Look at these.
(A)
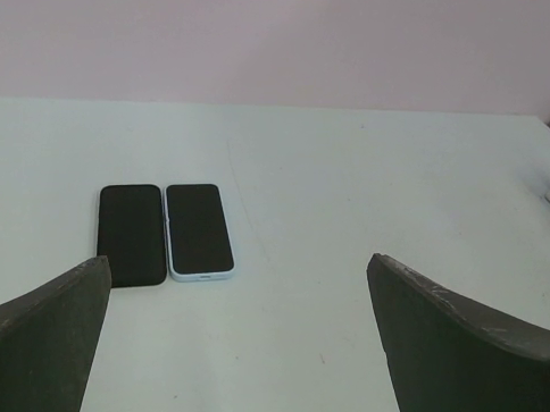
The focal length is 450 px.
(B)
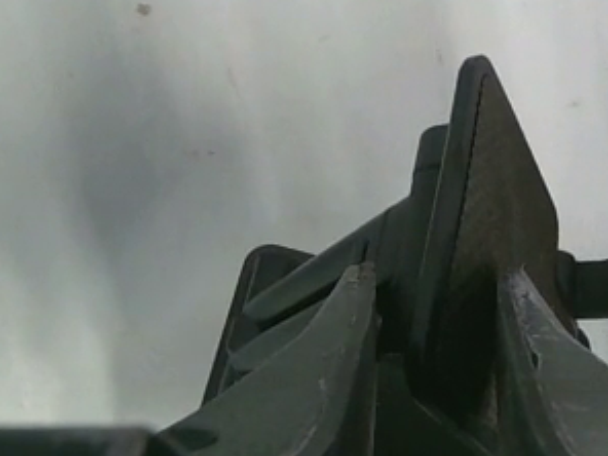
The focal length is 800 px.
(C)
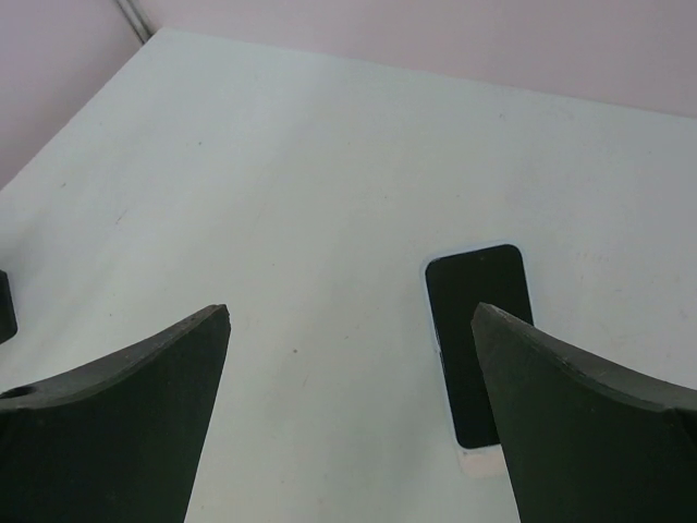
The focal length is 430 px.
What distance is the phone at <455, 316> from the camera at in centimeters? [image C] ~30.1 centimetres
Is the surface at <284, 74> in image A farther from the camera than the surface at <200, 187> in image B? Yes
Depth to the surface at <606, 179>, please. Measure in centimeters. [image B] ~45.9 centimetres
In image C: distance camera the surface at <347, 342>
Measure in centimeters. ~45.0 centimetres
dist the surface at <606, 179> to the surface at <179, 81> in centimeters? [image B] ~29.6 centimetres
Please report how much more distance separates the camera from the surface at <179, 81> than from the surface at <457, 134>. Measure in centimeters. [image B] ~11.6 centimetres
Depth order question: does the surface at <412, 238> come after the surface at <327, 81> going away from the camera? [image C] No
